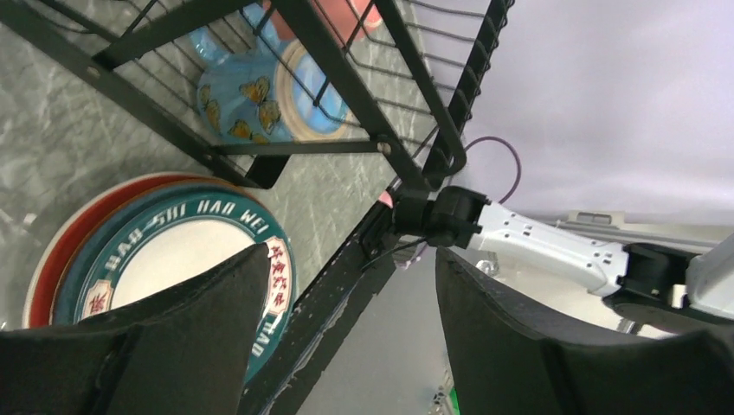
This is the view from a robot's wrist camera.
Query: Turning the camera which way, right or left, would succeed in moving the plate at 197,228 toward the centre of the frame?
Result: left
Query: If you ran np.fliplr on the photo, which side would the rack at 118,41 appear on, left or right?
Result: right
